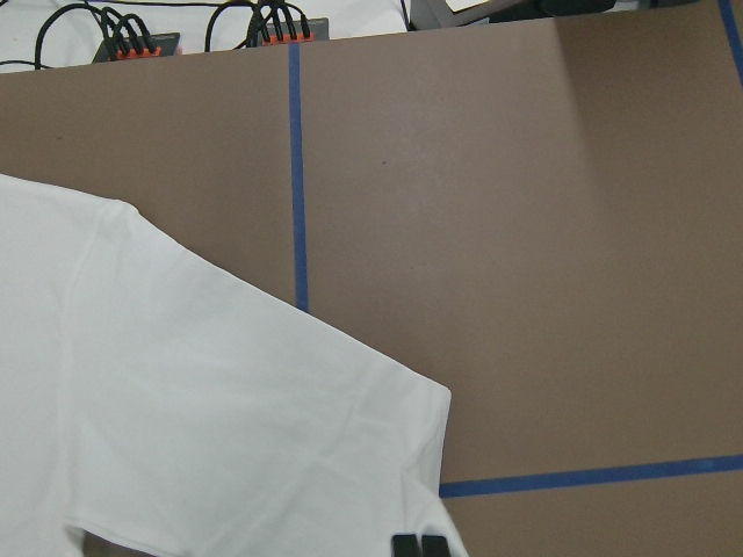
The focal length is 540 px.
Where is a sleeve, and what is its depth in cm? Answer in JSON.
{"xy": [240, 429], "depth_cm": 39.7}
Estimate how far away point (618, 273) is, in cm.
42.6
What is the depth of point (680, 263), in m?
0.43
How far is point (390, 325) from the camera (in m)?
0.42
